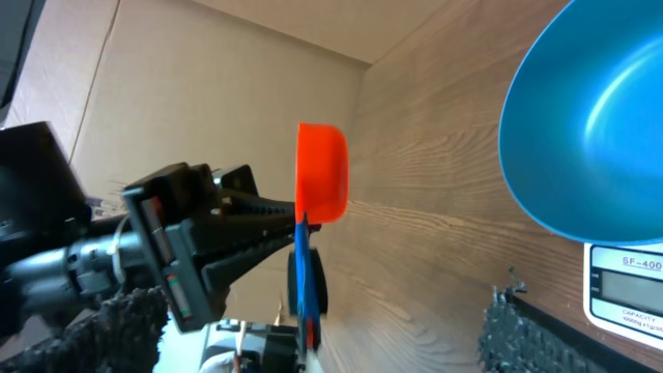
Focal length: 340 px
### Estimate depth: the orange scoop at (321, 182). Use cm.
18.6 cm.

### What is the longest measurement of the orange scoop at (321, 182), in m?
0.057 m.

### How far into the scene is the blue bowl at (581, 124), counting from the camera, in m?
0.263 m.

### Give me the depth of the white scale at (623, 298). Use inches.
9.4 in.

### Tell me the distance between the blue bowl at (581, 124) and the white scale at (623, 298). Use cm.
13.2 cm.

